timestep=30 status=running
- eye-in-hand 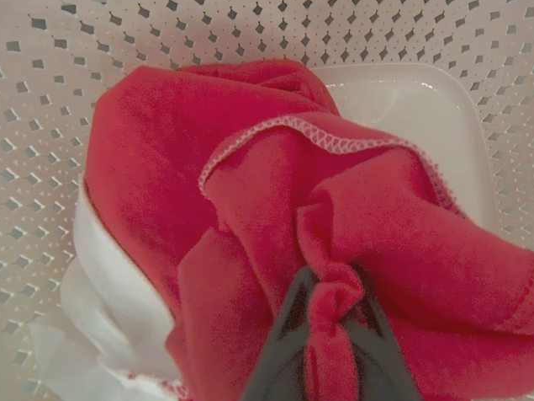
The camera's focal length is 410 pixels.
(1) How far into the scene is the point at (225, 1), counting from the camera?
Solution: Around 177 mm.
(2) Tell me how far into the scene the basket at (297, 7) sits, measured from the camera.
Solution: Around 182 mm.
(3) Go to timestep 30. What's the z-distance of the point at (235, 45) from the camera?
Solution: Around 201 mm.
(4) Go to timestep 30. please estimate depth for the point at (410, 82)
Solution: Around 216 mm.
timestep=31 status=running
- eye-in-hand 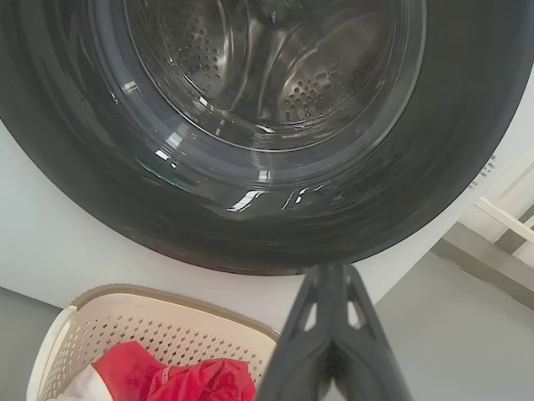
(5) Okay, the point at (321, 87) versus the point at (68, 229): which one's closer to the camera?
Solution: The point at (321, 87).
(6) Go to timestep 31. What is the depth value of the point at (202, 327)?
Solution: Around 550 mm.
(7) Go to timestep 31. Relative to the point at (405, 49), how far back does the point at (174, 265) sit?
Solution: Around 160 mm.
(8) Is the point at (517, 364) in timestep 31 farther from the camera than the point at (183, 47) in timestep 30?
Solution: Yes.
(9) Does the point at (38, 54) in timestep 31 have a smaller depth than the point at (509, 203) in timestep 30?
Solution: No.
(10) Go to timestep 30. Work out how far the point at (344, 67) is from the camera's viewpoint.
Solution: Around 218 mm.
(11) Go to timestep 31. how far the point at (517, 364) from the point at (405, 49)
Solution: Around 1088 mm.
